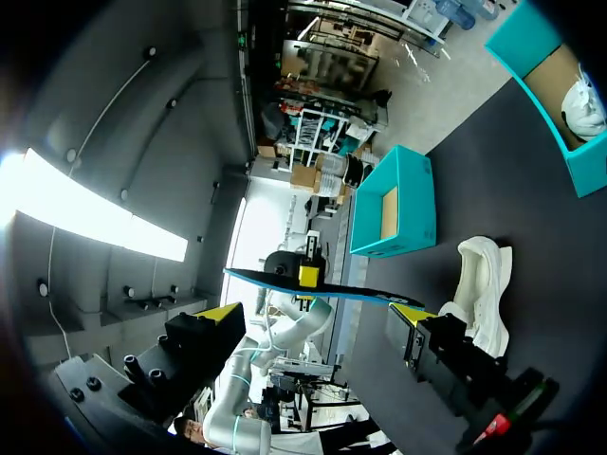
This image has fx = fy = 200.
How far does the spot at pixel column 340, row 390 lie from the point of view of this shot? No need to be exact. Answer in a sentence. From the look of it, the spot at pixel column 340, row 390 is 1.6 metres from the camera.
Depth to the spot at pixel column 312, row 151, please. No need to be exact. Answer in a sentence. The depth of the spot at pixel column 312, row 151 is 4.0 metres.
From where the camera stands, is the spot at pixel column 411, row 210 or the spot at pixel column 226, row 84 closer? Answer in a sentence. From the camera's viewpoint, the closer of the spot at pixel column 411, row 210 and the spot at pixel column 226, row 84 is the spot at pixel column 411, row 210.
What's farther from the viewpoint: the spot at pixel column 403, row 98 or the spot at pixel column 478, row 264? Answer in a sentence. Of the spot at pixel column 403, row 98 and the spot at pixel column 478, row 264, the camera is farther from the spot at pixel column 403, row 98.
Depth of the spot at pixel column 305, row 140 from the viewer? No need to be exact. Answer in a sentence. From where the picture was taken, the spot at pixel column 305, row 140 is about 3.7 metres away.
